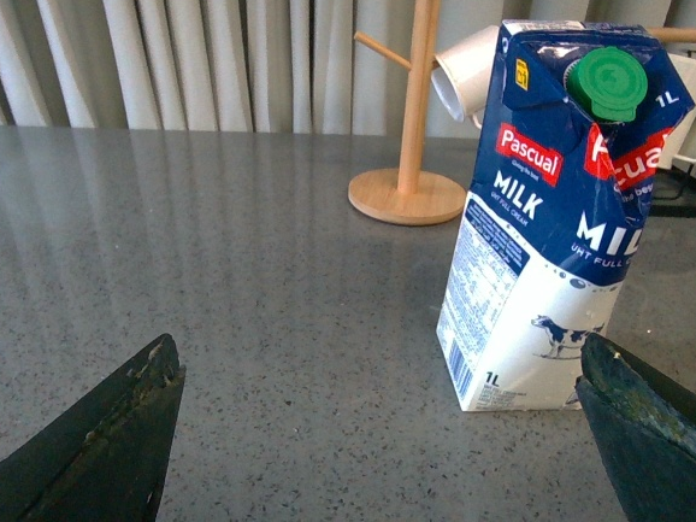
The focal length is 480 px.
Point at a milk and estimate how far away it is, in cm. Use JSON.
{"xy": [552, 207], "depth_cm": 21.7}
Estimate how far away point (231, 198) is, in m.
0.53
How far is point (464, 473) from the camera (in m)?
0.24
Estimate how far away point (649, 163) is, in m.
0.19
